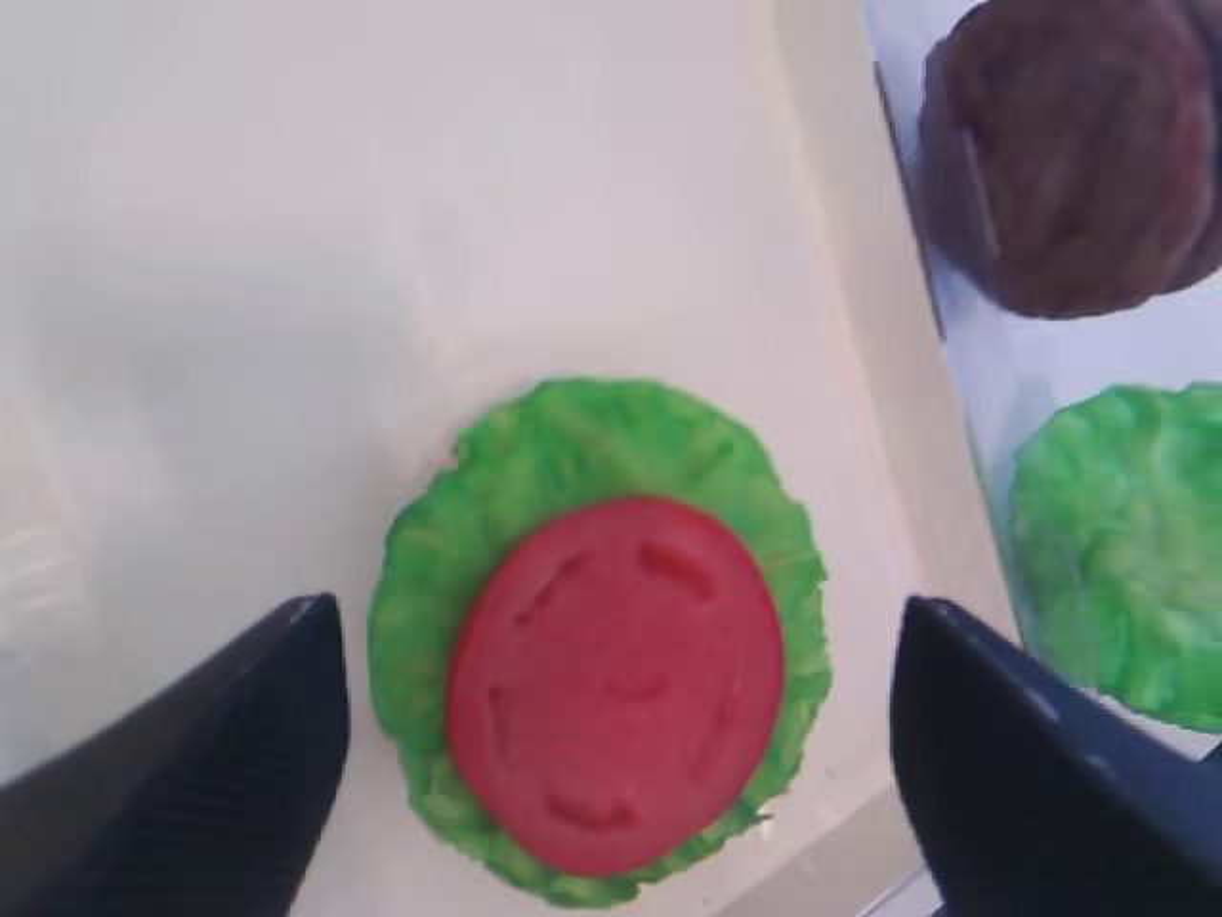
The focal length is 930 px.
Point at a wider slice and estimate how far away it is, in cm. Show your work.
Position in the image: (617, 669)
Opposite edges: (490, 811), (748, 553)
Span in pixels = sqrt((748 - 490)**2 + (811 - 553)**2) = 365 px
Real span ~ 7.9 cm
Distance = focal length * real span / span in pixels = 930 * 7.9 / 365 = 20.1 cm
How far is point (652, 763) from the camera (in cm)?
20.0
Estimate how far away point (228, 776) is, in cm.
8.4
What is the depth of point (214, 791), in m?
0.081
